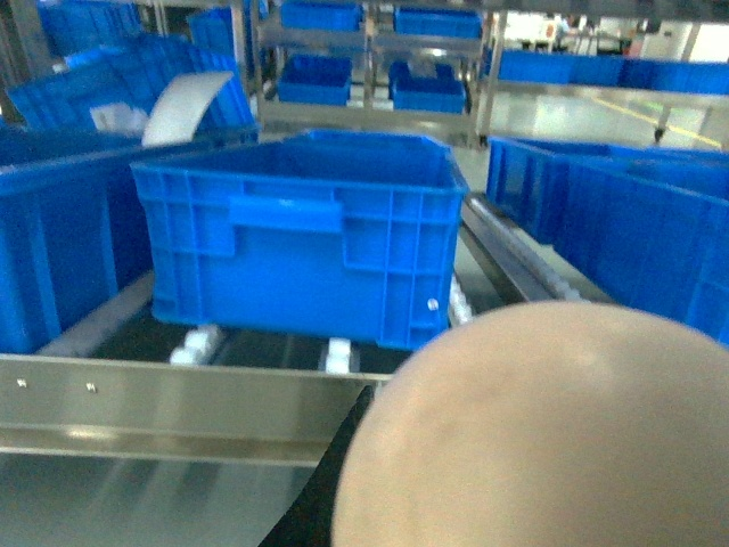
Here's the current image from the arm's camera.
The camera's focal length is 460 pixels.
From the lens, the spot at pixel x=633, y=261 is about 58.0 centimeters away.
The z-distance from the camera to the spot at pixel x=228, y=398 is 38.4 centimeters.
The tray located at x=387, y=264 lies at roughly 42.2 centimeters from the camera.
